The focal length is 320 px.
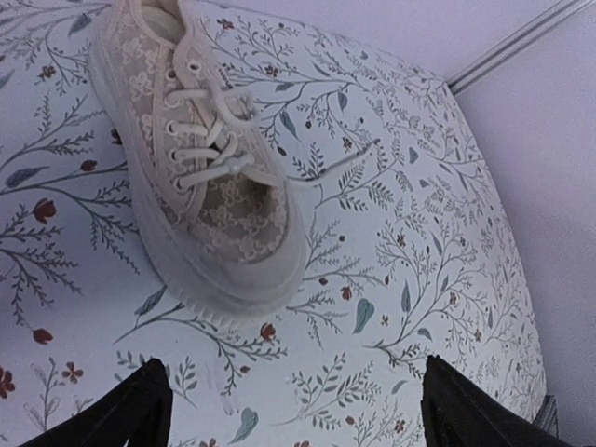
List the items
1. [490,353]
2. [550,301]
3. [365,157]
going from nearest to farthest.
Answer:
[365,157], [490,353], [550,301]

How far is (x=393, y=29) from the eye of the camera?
1.360 feet

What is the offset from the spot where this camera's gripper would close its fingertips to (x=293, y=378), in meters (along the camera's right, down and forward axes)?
(-0.001, 0.059, 0.109)

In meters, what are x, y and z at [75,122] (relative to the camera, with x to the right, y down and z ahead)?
(-0.152, -0.067, 0.177)

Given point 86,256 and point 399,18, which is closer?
point 86,256

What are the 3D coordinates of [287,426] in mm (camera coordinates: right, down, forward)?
(-5, 143, 187)

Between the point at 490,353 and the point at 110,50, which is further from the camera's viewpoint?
the point at 490,353

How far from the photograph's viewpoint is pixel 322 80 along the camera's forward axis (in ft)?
1.10

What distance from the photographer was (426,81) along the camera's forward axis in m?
0.51

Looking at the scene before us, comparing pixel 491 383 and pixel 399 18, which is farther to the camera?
pixel 399 18

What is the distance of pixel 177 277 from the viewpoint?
167 millimetres

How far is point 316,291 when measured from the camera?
0.778 feet

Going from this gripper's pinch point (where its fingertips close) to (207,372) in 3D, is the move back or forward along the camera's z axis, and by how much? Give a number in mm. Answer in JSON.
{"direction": "forward", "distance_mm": 81}

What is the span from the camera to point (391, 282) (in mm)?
284

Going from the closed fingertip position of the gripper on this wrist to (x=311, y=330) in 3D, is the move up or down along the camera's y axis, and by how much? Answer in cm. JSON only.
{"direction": "down", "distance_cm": 3.0}

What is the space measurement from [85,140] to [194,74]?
92 millimetres

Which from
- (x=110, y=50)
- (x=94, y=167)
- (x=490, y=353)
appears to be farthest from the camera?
(x=490, y=353)

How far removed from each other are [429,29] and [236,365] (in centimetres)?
53.8

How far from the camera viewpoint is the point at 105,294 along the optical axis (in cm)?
15.9

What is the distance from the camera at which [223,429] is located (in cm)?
16.5

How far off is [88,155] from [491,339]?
491 mm

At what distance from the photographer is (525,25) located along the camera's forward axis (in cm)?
42.7

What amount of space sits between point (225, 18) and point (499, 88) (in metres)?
0.56

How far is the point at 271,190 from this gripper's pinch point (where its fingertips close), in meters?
0.12

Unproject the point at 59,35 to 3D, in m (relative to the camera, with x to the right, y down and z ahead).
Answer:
(-0.196, -0.152, 0.183)

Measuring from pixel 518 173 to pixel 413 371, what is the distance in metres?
0.49

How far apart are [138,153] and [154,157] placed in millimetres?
12
